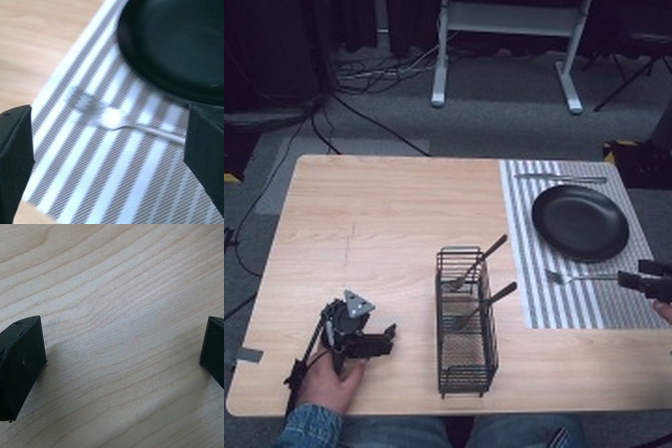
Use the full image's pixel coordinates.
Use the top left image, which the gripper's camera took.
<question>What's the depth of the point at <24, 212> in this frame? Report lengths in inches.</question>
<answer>about 9.3 in</answer>
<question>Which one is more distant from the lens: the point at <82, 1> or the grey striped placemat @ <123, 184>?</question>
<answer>the point at <82, 1></answer>
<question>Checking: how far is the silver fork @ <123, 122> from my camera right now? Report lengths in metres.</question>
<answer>about 0.266 m</answer>
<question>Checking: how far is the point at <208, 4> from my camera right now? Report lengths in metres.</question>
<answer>about 0.317 m</answer>
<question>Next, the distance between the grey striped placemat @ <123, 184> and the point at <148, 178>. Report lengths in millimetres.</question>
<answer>about 22 mm</answer>
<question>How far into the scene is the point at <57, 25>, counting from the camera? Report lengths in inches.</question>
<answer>about 14.0 in</answer>
